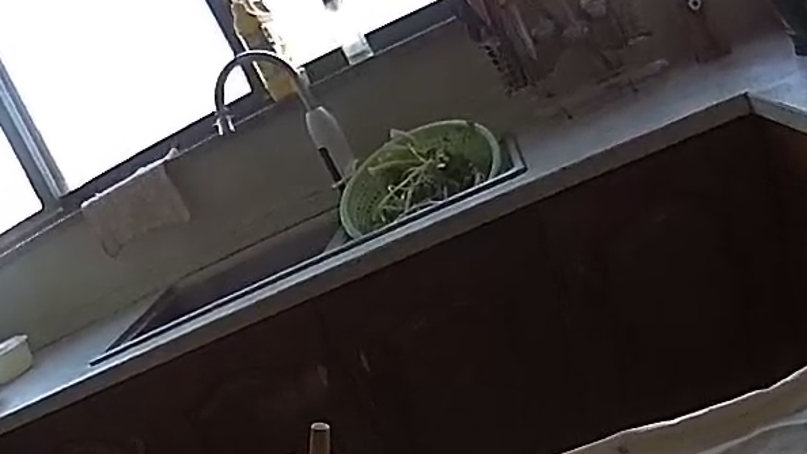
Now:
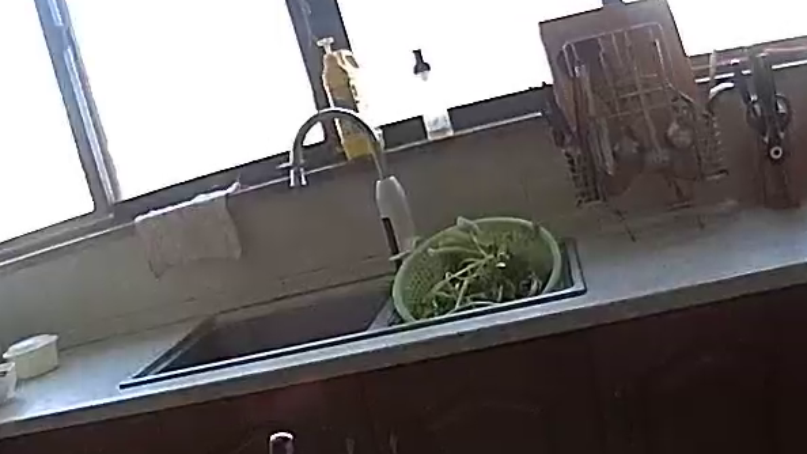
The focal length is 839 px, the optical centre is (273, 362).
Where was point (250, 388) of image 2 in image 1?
[213, 335]
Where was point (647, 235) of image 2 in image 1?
[582, 110]
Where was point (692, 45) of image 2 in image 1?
out of view
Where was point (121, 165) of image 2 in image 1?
[60, 157]
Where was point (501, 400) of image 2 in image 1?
[464, 294]
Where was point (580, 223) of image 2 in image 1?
[514, 115]
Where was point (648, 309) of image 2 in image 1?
[591, 173]
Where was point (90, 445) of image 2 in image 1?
[72, 427]
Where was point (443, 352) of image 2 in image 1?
[397, 257]
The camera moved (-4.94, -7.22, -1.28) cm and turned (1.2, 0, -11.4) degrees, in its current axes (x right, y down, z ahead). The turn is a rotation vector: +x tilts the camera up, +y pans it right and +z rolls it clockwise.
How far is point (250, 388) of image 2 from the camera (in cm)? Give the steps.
In image 1: (213, 335)
Lens distortion: small
Corrected for the turn = (213, 335) rotated by (-1.2, 0, 11.4) degrees = (218, 341)
Disparity in y = 341 − 388 = -47 px
Pixels from centre = 341 − 362 = -21 px
Depth = (focal length × move down − pixels from centre × move ahead) / disparity = (839 × (-7.22) − (-21) × (-1.28)) / (-47) = (-6057.58 − 26.88) / (-47) = -6084.46 / (-47) = 129.5 cm
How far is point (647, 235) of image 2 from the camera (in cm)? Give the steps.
In image 1: (582, 110)
Lens distortion: too large to triangulate
Depth ≈ 137.5 cm
